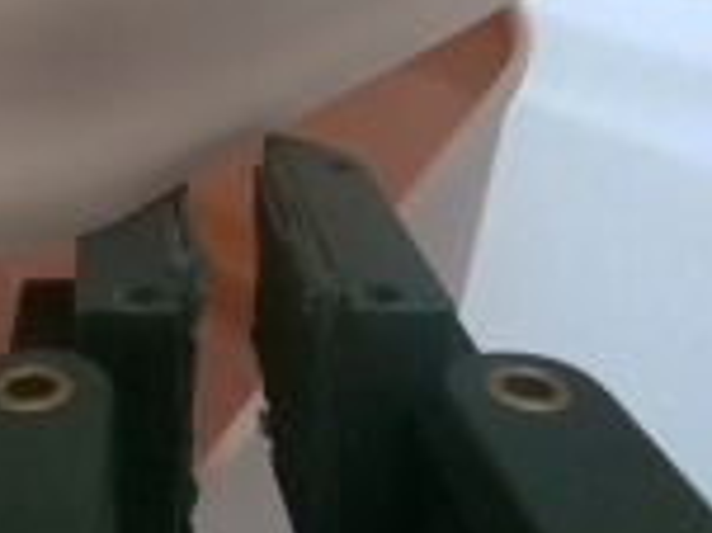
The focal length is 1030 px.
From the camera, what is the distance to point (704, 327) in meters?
0.306

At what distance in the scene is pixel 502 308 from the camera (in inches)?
12.05

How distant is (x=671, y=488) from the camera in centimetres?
6.7

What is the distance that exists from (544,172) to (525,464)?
282 mm

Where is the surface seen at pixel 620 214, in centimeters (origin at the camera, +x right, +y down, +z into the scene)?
(7.6, -1.7, 33.1)

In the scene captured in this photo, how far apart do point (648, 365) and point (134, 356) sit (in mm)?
239

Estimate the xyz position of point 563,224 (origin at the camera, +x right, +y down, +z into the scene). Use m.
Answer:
(0.060, -0.014, 0.328)

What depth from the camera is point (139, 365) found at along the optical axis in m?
0.077

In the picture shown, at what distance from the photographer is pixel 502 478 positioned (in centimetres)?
6.6

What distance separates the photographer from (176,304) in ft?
0.259

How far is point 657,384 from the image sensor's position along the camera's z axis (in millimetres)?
295

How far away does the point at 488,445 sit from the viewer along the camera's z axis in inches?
2.69

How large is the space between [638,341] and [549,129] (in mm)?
84

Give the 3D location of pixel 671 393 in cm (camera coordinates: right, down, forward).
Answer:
(7.9, 3.2, 29.3)

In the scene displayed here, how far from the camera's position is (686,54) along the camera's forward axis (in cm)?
38.2
